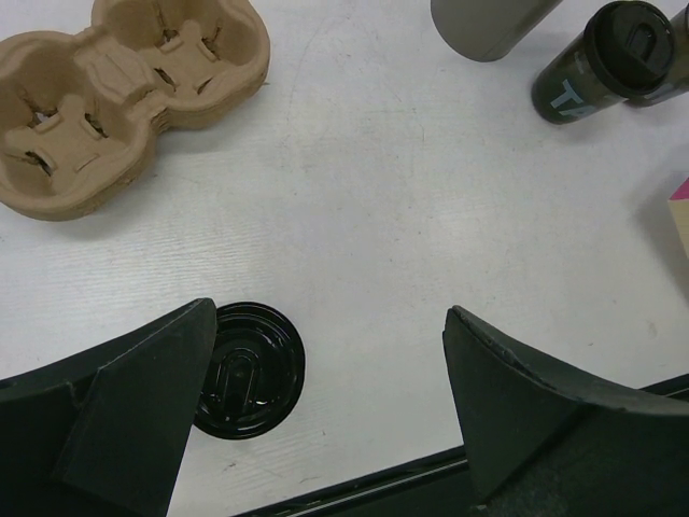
### After applying np.flipud to the image, which would appear lower, the brown pulp cup carrier or the black lid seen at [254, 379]?
the brown pulp cup carrier

### With the picture turned half a revolution, where would the brown pulp cup carrier lie relative to the gripper, left or right?
right

### To approach the brown pulp cup carrier from its side facing toward the gripper, should you come in from the left or right, in the camera's view?
right

### If you scatter-plot the objects' pixel coordinates on matplotlib's default y-up axes without inverting them, which of the black lid or the brown pulp cup carrier is plotted higher?
the black lid

